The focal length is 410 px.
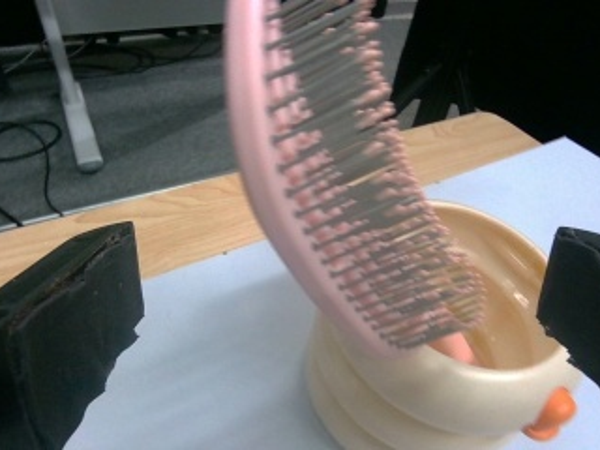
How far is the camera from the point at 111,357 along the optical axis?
0.076 metres

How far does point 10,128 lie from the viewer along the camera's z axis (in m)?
1.317

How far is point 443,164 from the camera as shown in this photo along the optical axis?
0.410m

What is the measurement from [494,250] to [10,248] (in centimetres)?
30.3

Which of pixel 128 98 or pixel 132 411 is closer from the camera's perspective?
pixel 132 411

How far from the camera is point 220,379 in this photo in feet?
0.702

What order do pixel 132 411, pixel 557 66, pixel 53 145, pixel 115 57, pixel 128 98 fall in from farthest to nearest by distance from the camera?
pixel 115 57 → pixel 128 98 → pixel 53 145 → pixel 557 66 → pixel 132 411

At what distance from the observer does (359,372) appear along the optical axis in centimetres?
14.7

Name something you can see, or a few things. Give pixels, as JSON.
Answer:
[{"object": "pink hairbrush", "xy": [345, 177]}]

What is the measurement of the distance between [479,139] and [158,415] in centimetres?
41.6

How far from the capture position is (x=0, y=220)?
1.068 metres

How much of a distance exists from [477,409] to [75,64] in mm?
1924

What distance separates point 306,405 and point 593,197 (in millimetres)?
336

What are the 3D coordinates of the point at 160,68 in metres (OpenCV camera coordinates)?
(-0.585, -0.656, 1.696)

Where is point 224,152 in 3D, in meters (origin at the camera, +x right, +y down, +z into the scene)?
(-0.255, -0.243, 1.369)

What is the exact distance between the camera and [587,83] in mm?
1063

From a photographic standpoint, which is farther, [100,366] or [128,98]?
[128,98]

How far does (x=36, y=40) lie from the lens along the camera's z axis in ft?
5.214
